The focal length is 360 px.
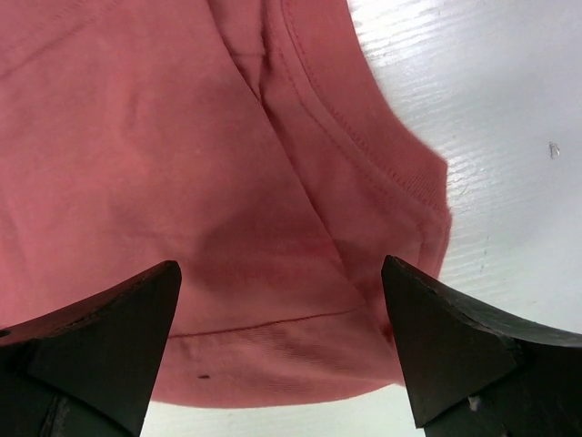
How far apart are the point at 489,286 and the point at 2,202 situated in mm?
231

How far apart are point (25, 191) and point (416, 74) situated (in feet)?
0.578

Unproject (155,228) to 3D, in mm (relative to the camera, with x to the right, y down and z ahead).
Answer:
(-62, 3, 163)

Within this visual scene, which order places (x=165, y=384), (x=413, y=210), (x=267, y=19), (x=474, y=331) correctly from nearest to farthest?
(x=474, y=331)
(x=267, y=19)
(x=413, y=210)
(x=165, y=384)

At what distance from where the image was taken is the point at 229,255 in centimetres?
16.4

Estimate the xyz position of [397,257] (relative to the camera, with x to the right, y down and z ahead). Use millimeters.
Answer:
(43, 15, 146)

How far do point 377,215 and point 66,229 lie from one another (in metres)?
0.144

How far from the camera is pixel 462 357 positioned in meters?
0.081

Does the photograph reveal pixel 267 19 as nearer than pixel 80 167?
Yes

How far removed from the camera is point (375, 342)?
0.169 meters

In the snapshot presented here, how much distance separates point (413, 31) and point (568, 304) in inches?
5.72

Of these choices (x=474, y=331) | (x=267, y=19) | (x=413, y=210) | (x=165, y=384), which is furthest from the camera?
(x=165, y=384)

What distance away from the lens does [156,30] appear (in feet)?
0.440

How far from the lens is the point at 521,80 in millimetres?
136

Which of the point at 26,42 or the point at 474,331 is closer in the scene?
the point at 474,331

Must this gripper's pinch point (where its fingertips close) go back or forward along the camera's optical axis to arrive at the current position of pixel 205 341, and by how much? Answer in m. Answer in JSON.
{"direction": "forward", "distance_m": 0.031}

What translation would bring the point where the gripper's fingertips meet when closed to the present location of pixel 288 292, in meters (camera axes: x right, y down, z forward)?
(0.003, 0.014, 0.017)

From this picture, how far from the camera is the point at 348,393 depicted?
188 millimetres

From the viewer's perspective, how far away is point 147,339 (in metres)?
0.116

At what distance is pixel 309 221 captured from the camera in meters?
0.155

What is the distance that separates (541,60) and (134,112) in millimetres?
159

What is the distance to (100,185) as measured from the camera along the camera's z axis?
0.521ft

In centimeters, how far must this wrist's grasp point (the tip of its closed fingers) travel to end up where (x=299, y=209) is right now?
2.6

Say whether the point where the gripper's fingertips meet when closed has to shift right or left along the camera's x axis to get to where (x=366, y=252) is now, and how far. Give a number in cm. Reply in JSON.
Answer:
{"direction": "right", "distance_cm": 3.8}

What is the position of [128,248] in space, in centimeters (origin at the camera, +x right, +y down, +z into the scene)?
(-7.8, 1.3, 16.9)

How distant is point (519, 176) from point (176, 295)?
0.151m

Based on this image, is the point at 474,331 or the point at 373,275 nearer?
the point at 474,331
